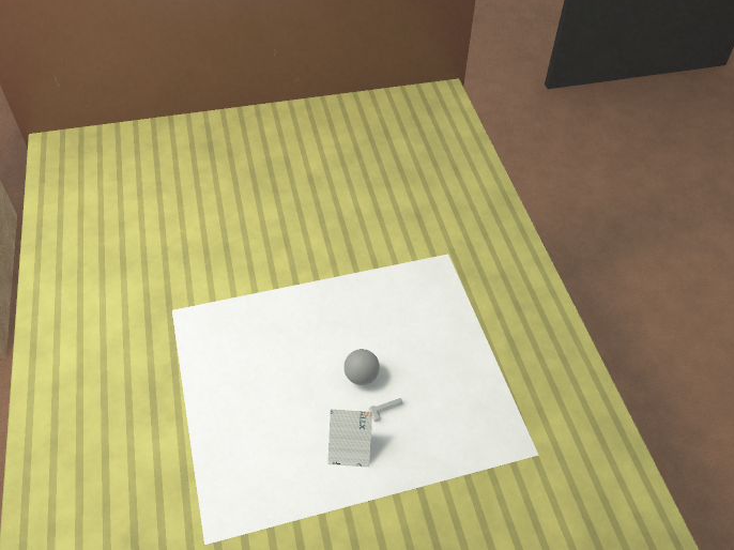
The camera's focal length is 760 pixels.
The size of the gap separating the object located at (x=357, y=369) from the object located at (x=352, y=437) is 0.058 m.
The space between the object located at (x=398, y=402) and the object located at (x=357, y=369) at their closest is 0.028 m.
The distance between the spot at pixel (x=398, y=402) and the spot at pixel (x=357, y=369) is 0.066 m.
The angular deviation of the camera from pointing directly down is 39°.
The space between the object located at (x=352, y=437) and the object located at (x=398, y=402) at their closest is 0.016 m.
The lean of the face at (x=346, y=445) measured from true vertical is 37°.
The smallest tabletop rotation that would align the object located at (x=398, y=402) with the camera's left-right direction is 22°.
